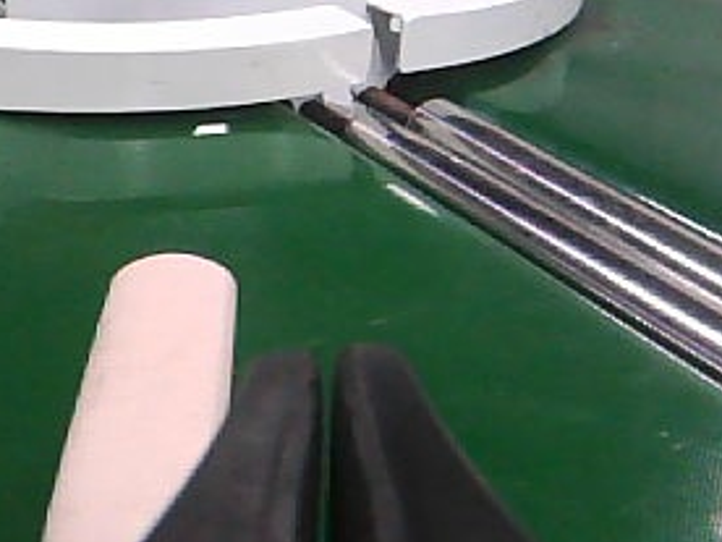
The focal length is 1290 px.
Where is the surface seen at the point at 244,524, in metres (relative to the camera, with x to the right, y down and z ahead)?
(-0.008, 0.017, 0.088)

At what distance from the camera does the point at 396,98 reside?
0.691 m

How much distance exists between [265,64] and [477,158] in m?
0.114

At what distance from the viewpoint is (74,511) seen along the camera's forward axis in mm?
294

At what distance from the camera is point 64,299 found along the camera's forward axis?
472 mm

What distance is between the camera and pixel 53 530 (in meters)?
0.292

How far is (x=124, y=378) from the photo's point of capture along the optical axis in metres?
0.335

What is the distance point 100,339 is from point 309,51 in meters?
0.317

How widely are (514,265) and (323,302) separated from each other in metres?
0.088

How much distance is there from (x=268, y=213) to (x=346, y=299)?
74 mm

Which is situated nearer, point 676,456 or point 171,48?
point 676,456

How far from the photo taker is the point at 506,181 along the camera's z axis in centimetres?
60.4

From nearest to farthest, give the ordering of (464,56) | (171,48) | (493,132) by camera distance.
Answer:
(171,48) < (493,132) < (464,56)

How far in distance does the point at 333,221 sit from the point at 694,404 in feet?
0.558

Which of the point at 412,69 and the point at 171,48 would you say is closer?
the point at 171,48

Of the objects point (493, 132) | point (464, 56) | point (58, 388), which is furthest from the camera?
point (464, 56)

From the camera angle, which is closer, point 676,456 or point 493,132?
point 676,456

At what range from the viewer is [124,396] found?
1.077 ft

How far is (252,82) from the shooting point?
24.90 inches

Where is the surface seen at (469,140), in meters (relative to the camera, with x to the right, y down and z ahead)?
(0.055, -0.066, 0.647)

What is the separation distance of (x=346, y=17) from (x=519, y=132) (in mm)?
108

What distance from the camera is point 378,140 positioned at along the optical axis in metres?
0.631

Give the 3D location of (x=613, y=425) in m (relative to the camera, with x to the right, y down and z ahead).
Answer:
(0.083, 0.050, 0.439)
